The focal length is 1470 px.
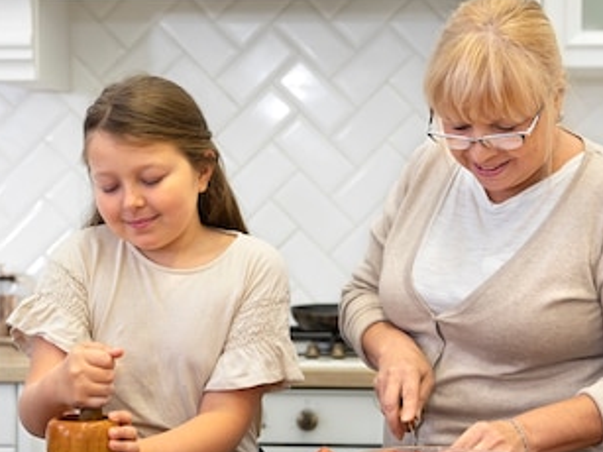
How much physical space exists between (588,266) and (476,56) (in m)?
0.34

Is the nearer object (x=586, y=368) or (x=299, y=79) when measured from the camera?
(x=586, y=368)

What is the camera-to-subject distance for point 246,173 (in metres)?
3.70

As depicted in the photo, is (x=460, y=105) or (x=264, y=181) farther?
(x=264, y=181)

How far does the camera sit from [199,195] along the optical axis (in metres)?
2.19

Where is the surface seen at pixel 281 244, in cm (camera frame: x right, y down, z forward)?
(-5, 5, 370)

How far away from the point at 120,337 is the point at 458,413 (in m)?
0.49

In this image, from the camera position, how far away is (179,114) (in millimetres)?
2050

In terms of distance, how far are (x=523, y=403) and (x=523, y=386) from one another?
1.0 inches

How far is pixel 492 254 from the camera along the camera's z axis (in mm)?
2054

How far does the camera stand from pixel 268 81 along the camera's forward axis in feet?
12.1

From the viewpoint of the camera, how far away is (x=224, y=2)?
3678 mm

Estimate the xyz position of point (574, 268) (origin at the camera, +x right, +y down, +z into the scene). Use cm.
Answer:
(37, 6, 199)

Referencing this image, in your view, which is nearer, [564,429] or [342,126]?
[564,429]

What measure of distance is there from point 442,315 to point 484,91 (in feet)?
1.18

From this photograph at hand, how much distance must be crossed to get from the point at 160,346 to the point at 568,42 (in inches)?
62.9

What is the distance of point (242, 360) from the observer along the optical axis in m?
2.03

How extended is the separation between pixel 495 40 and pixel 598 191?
0.92ft

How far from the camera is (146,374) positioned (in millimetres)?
2065

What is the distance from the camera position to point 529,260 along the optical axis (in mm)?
2016

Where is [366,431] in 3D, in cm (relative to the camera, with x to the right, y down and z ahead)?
(14, 44, 314)
